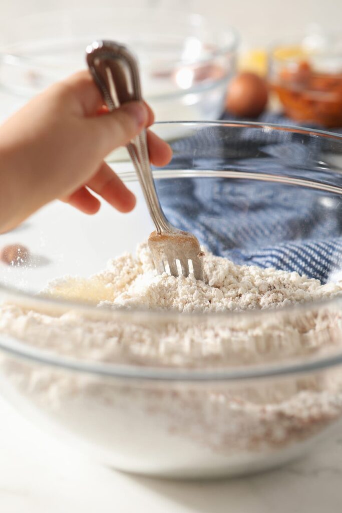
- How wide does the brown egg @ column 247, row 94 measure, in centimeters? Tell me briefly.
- The brown egg @ column 247, row 94 is approximately 4.6 centimetres in width.
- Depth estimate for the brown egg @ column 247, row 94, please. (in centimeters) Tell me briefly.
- The z-distance from the camera to the brown egg @ column 247, row 94 is 98.0 centimetres.
